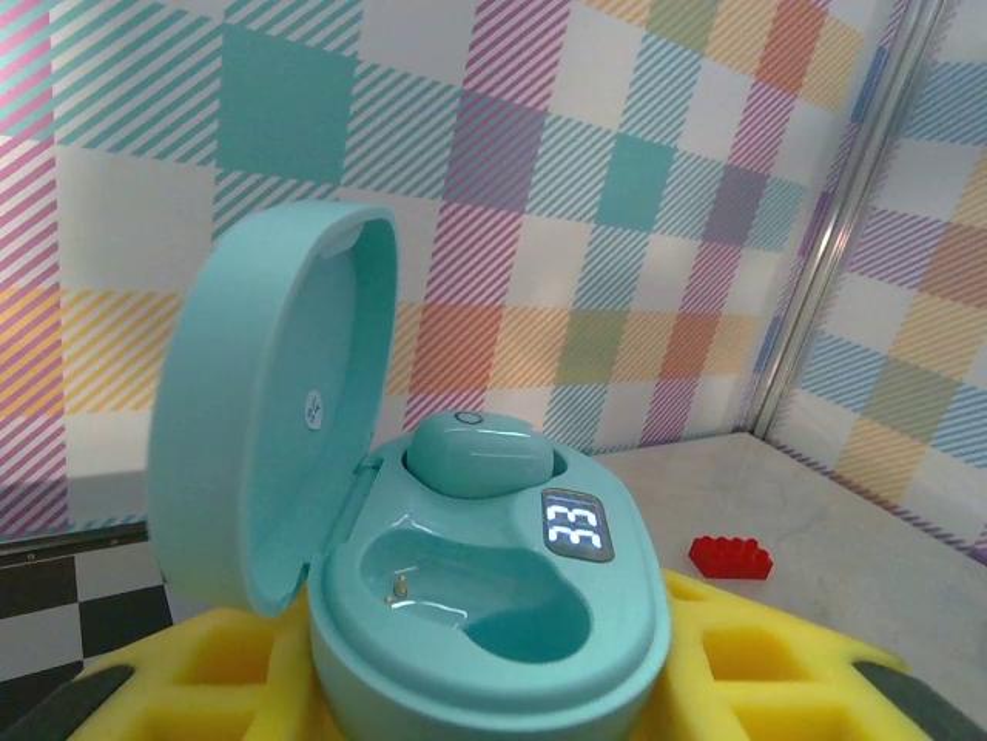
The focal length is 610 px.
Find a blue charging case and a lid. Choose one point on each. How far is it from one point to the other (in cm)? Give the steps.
Blue charging case: at (485, 609), depth ≈ 6.7 cm
Lid: at (232, 539), depth ≈ 5.2 cm
Gap in the image plane ≈ 2.5 cm
Depth gap = 6.7 - 5.2 = 1.5 cm
Straight-line distance = sqrt(gap in the image plane^2 + depth gap^2) = sqrt(2.5^2 + 1.5^2) = 2.9 cm
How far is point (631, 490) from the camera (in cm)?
64.4
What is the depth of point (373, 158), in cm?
45.9
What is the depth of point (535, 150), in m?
0.53
